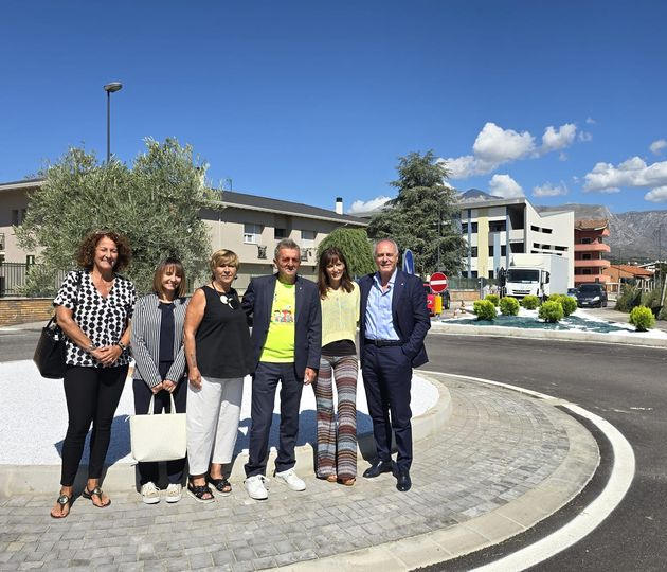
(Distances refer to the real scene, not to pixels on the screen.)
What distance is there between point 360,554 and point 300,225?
1476 inches

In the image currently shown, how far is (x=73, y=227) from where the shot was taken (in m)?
15.4

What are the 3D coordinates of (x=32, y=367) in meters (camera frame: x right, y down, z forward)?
(-5.35, 1.44, 9.54)

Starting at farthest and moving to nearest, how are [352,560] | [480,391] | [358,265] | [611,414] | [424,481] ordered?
[358,265]
[480,391]
[611,414]
[424,481]
[352,560]

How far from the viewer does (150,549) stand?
310 centimetres

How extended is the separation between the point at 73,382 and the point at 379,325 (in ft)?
7.39

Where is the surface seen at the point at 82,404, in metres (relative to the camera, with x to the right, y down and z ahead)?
(-1.68, 0.79, 3.58)

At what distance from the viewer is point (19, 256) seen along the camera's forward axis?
1195 inches

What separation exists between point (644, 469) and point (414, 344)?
2.44m

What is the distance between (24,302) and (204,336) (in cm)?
2180

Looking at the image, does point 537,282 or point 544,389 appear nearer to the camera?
point 544,389

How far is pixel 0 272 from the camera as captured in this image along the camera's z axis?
2311cm

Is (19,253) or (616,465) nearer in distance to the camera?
(616,465)

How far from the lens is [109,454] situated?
15.0ft

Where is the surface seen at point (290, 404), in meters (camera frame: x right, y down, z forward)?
(-0.34, 0.93, 4.21)

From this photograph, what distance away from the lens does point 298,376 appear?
414 centimetres

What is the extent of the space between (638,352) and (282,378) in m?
12.2

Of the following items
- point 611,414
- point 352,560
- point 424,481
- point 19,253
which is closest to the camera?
point 352,560

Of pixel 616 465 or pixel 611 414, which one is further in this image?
pixel 611 414

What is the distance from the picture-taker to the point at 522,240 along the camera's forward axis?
62.8m

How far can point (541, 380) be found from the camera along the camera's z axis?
929 centimetres

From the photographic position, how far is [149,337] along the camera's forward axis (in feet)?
12.9

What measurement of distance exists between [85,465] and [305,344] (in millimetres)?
1895
